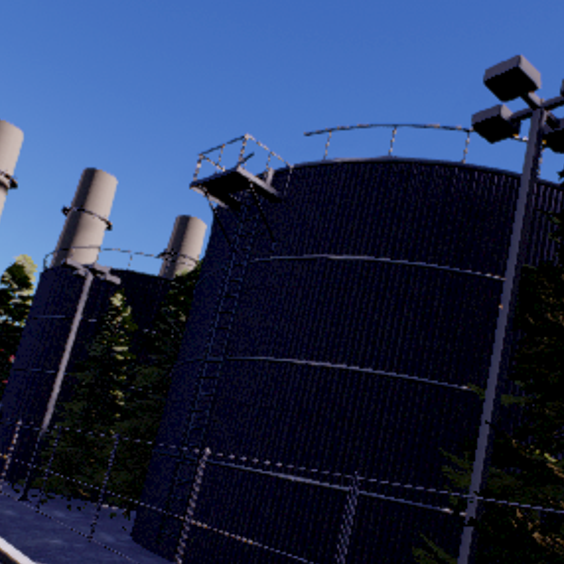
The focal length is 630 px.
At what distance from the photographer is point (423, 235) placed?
17.2m

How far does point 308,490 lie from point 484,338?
6005mm

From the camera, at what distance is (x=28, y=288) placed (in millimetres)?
46422

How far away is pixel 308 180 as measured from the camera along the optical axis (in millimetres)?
19519

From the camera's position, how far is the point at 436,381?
1575cm

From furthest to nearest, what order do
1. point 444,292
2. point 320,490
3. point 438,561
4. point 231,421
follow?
point 231,421 > point 444,292 > point 320,490 > point 438,561

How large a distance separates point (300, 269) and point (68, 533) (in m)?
10.5

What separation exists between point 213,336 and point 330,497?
6.38 m

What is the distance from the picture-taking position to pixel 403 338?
642 inches

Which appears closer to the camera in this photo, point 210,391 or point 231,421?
point 231,421

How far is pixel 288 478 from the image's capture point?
15831mm

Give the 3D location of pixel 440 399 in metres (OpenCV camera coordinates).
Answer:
(4.08, 3.05, 15.59)

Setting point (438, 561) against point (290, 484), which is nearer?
point (438, 561)

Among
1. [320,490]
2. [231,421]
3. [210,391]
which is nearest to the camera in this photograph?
[320,490]

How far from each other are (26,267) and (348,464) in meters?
37.5

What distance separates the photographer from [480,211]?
17231 millimetres

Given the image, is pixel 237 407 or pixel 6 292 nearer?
pixel 237 407

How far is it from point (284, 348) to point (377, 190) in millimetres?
5145

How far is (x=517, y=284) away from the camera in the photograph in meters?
10.2

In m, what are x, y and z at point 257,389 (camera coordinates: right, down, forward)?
(-0.65, 3.10, 17.50)

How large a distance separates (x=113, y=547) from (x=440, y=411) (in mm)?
10126

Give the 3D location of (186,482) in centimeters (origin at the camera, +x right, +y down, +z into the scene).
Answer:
(-268, 574, 1742)

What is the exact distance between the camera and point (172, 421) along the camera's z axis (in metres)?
20.3
